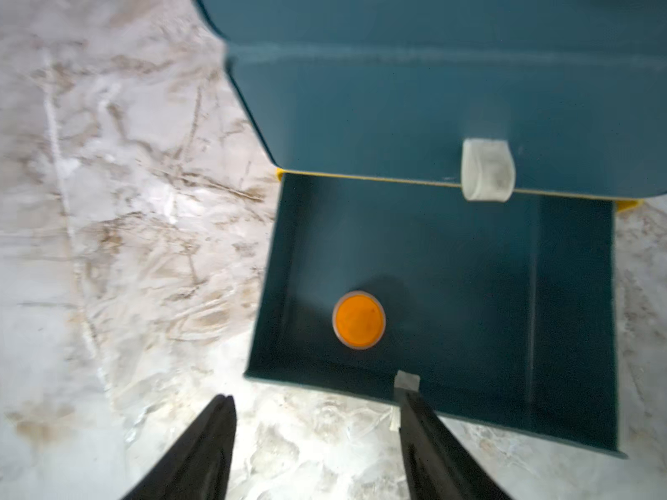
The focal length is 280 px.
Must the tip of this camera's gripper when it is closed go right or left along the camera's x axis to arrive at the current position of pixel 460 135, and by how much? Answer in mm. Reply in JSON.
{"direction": "right", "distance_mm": 53}

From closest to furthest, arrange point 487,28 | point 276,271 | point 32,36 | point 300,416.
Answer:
point 487,28
point 276,271
point 300,416
point 32,36

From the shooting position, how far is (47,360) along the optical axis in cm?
21.4

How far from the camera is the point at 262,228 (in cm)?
22.9

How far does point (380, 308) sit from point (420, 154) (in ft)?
0.297

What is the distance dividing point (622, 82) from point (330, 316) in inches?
7.02

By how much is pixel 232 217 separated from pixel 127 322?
4.54 inches

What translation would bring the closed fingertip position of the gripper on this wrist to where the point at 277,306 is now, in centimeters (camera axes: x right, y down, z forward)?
(-3.5, -1.3, 9.7)

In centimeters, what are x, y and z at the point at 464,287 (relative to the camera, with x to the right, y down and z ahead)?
(9.6, 2.6, 21.3)

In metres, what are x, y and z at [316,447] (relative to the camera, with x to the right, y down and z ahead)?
(-0.013, 0.130, 0.198)

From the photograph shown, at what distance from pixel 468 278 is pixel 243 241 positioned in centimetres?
17.7

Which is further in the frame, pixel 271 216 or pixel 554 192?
pixel 271 216

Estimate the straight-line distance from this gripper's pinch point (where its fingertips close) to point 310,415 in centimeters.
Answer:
12.4

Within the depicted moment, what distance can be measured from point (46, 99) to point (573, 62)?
0.404 m

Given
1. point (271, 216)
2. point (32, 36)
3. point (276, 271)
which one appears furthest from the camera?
point (32, 36)

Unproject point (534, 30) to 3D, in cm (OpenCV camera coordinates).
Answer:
(4.8, -4.9, 7.0)

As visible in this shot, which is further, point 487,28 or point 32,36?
point 32,36

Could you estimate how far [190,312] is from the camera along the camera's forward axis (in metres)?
0.218

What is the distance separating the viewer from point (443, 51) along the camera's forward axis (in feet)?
0.251

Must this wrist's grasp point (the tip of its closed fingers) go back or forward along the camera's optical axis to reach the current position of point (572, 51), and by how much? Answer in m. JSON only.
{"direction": "back", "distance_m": 0.021}

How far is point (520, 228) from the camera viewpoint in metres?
0.218

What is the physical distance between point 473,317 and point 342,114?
171 mm

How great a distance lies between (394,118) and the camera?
10.4 centimetres

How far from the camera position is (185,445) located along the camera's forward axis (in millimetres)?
68

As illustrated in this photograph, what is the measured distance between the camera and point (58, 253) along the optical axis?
9.07 inches

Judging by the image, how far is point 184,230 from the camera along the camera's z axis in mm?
230

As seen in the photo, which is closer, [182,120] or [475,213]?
[475,213]
